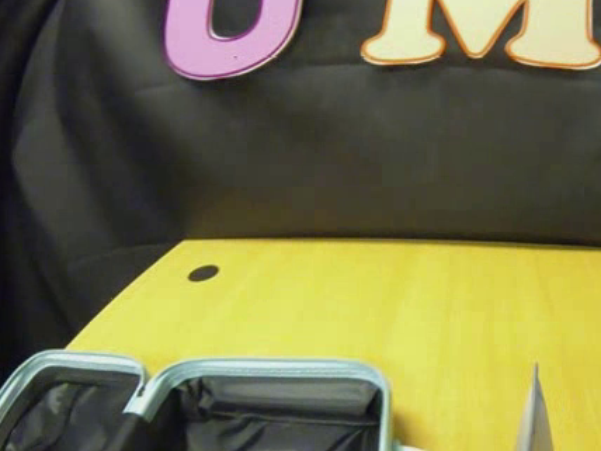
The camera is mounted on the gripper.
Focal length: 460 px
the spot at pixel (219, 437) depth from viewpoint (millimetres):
375
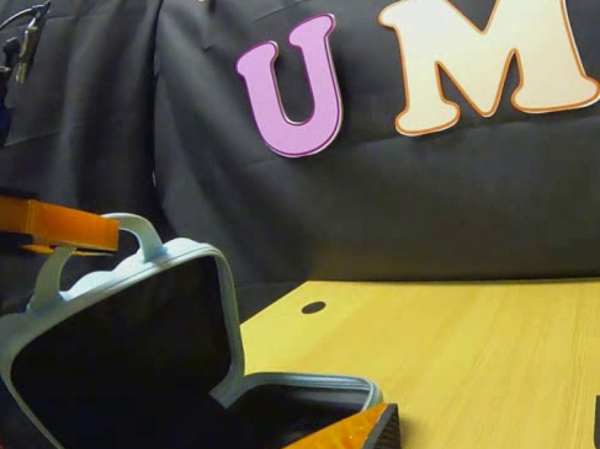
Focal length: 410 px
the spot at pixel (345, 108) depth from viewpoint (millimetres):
762
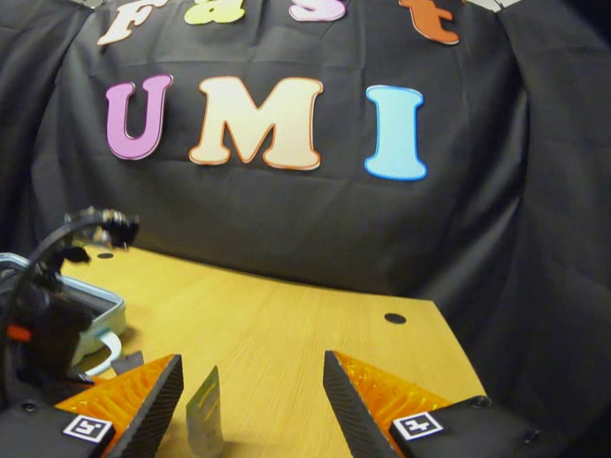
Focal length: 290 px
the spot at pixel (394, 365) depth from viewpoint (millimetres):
445
